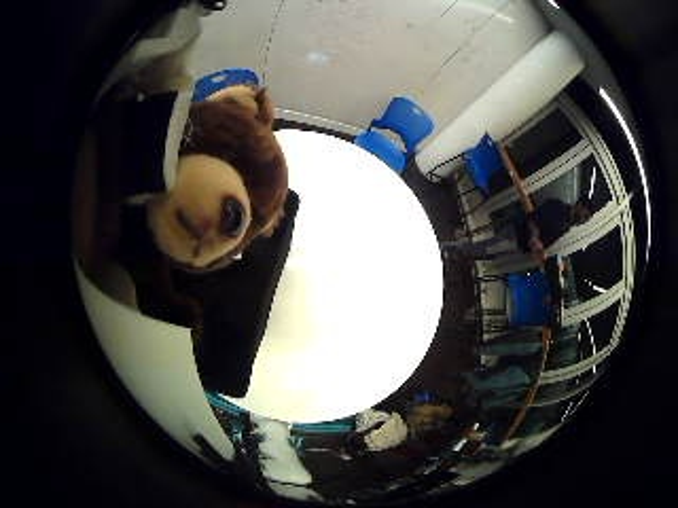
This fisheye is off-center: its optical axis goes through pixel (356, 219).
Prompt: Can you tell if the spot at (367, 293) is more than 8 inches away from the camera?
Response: yes

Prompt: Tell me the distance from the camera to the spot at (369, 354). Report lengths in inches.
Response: 15.5 inches

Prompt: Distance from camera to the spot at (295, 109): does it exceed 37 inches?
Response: yes

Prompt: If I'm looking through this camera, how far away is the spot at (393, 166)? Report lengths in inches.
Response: 49.5 inches

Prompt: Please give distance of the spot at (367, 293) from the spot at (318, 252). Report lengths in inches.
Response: 7.9 inches

